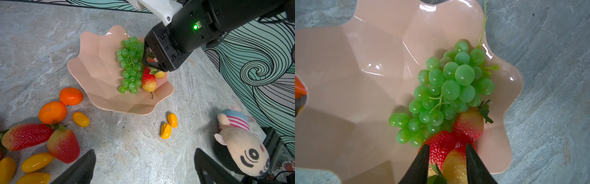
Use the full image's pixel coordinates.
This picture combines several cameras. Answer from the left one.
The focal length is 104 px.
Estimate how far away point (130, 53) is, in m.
0.281
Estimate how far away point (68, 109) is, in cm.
23.0
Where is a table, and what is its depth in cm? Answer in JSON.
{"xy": [127, 139], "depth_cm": 24.5}
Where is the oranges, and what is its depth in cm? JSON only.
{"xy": [52, 112], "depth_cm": 19.4}
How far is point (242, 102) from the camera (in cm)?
53.1
